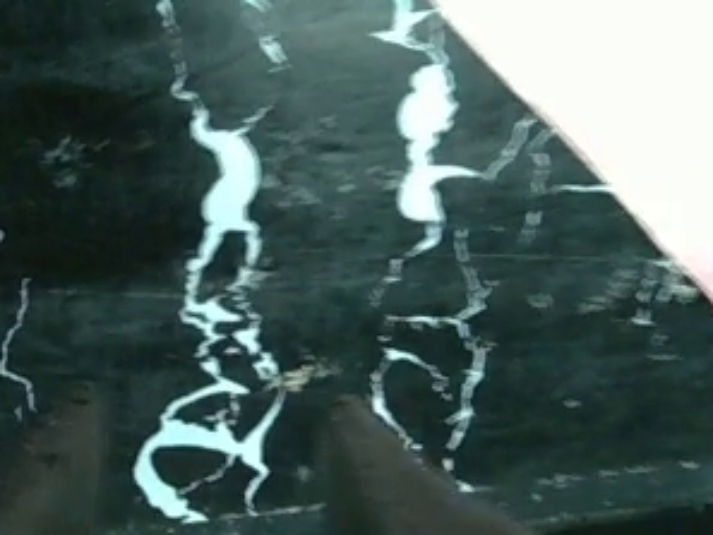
Is the spot at pixel column 452, row 195 more remote from the camera than the spot at pixel column 351, row 497? (yes/no)
Answer: yes
How far away from the viewer does the spot at pixel column 572, row 73 sit (millimeters)?
Answer: About 173 millimeters from the camera.
Estimate the camera's range to the spot at pixel column 87, row 361. Measure in millimeters.
Answer: It's roughly 182 millimeters from the lens.
From the camera, how far is the spot at pixel column 550, row 473 (millimeters)?
Answer: The depth is 231 millimeters.
Would you say the spot at pixel column 579, row 238 sits under 80 millimeters away from the camera? (yes/no)
Answer: no
